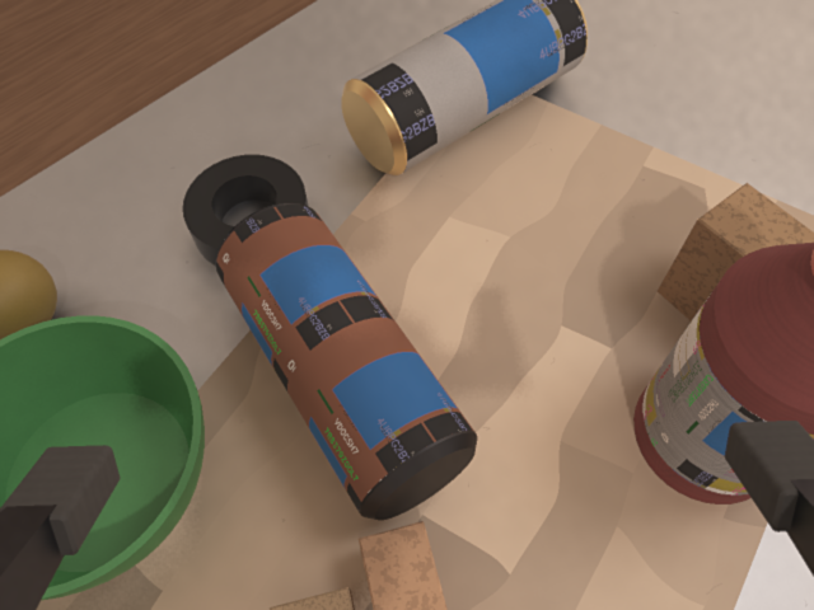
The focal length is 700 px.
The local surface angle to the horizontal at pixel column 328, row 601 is 1°.
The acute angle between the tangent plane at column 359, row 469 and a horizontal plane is 49°.
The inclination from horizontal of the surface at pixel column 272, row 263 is 15°.
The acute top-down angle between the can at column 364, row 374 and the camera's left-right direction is 58°.
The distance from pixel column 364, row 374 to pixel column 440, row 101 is 15.4 centimeters.
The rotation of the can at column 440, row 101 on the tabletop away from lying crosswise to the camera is 38°.
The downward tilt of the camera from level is 60°.
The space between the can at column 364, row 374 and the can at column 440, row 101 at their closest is 5.1 centimeters.
